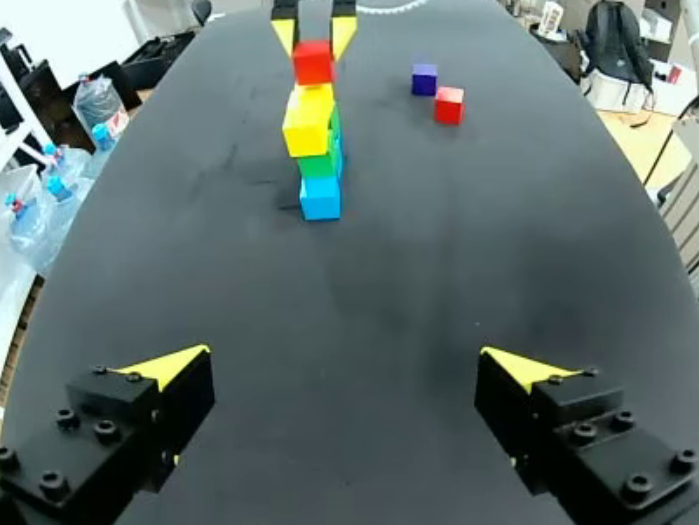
(1) Which of the spot at (434, 267) and the loose red cube near (448, 103) is at the front, depth-wise?
Solution: spot at (434, 267)
(2) Is the spot at (328, 510) less than 30 centimetres out from the lens? Return a boolean.
Solution: True
(3) Estimate, in the real 3D scene, the distance from the spot at (434, 267) to the loose red cube near (448, 103). Answer in centimeters. Number only.
Solution: 19.5
(4) Ranking the spot at (197, 30) and the spot at (424, 23) by distance from the camera, which comes out farther?
Solution: spot at (197, 30)
(5) please estimate depth for the spot at (265, 211)
Answer in centimeters. Number only.
Solution: 34.2
(6) Between the spot at (631, 227) and the spot at (328, 510), how far is it (centimeters)? Number only.
Solution: 35.5
